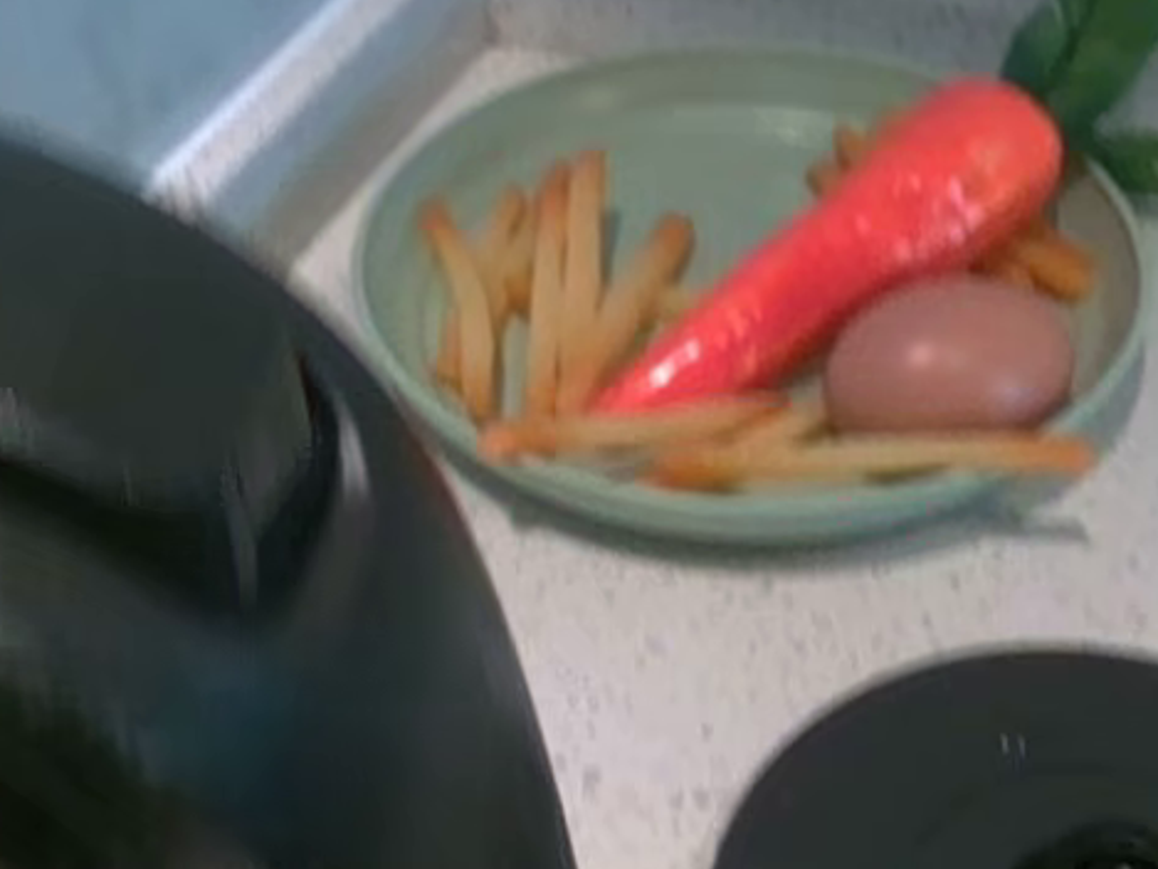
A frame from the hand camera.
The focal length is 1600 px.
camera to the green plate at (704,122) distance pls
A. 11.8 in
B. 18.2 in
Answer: B. 18.2 in
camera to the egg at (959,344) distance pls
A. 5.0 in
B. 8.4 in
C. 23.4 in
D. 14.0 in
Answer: D. 14.0 in
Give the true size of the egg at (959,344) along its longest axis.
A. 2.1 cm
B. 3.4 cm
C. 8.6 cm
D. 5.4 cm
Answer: D. 5.4 cm
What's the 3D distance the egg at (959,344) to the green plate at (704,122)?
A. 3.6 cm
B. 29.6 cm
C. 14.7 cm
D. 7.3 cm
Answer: C. 14.7 cm
